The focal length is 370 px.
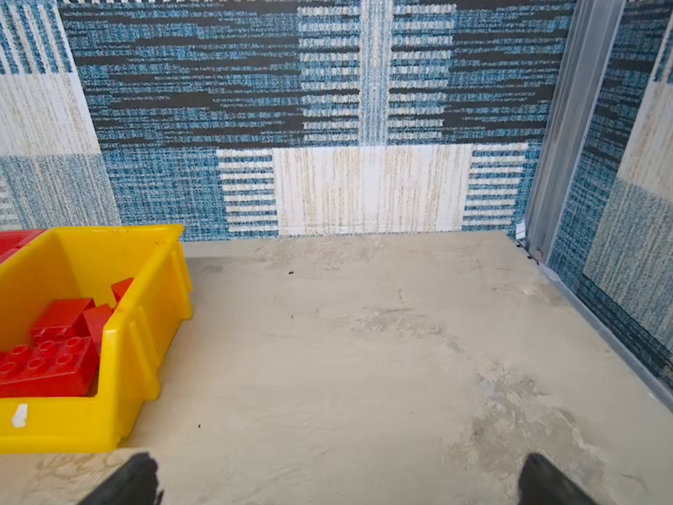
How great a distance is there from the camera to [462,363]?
0.974 feet

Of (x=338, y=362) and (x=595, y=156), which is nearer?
(x=338, y=362)

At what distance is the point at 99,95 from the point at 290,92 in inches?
8.67

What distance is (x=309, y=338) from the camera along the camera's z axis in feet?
1.064

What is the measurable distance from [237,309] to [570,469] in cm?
28.7

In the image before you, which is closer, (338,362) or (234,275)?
(338,362)

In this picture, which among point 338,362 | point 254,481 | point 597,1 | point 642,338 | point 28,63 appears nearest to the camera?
point 254,481

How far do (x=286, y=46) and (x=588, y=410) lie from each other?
429 mm

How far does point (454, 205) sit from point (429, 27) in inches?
7.95

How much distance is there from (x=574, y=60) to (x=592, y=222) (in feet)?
0.551

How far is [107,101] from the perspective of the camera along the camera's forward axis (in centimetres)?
44.1

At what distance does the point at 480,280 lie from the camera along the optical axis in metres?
0.399

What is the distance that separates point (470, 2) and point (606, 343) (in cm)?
35.0

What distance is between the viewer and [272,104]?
449 mm

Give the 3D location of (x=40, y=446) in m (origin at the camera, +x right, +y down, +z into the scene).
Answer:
(-0.169, 0.104, 0.206)

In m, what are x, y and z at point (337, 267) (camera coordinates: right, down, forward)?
(0.001, 0.017, 0.426)

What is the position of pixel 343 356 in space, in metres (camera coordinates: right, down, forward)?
(0.006, 0.082, 0.305)

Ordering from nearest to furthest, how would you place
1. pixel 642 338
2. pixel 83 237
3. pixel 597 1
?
pixel 83 237, pixel 642 338, pixel 597 1

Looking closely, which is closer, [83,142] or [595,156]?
[595,156]

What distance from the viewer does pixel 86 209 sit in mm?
493

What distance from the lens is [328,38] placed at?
0.420 m

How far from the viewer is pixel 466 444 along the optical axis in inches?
9.30

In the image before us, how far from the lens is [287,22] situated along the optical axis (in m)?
0.413
